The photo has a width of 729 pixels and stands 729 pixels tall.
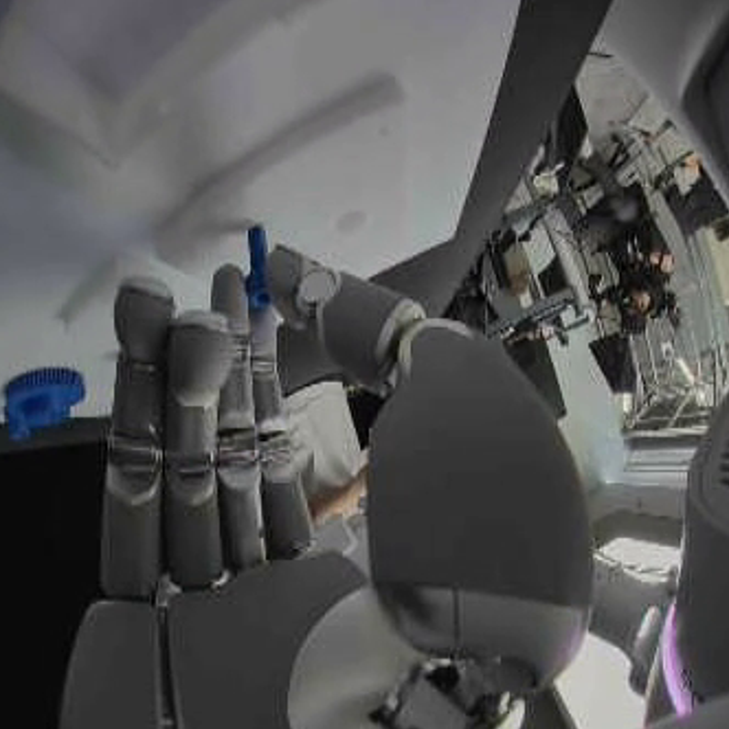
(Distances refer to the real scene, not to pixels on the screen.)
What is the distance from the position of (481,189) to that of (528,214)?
1184mm

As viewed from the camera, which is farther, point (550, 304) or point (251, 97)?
point (550, 304)

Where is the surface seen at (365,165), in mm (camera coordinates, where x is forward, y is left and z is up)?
(123, -2, 72)

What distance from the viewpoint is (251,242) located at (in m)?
0.12

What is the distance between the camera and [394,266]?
265mm

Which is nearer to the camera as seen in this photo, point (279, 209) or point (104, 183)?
point (104, 183)

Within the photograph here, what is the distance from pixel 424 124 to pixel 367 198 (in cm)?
4.3

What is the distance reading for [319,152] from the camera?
4.04 inches

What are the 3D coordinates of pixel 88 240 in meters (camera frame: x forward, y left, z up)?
(0.077, 0.103, 0.041)

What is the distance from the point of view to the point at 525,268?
1.28 metres

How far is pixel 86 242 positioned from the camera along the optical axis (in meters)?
0.08

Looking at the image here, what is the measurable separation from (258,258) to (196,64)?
2.71 inches

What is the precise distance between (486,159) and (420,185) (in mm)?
50

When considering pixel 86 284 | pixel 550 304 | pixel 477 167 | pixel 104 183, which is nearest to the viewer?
pixel 104 183

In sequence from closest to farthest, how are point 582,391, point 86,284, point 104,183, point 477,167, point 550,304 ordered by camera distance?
point 104,183 < point 86,284 < point 477,167 < point 550,304 < point 582,391

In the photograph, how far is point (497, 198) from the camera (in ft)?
0.72

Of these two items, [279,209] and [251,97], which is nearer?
[251,97]

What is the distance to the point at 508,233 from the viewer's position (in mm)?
1212

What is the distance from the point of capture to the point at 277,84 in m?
0.07

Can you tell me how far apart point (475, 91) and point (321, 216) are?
8.7 cm

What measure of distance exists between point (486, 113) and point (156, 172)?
145 mm

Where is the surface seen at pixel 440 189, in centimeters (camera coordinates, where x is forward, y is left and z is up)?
(17.1, -4.9, 8.6)

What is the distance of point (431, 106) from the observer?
107mm
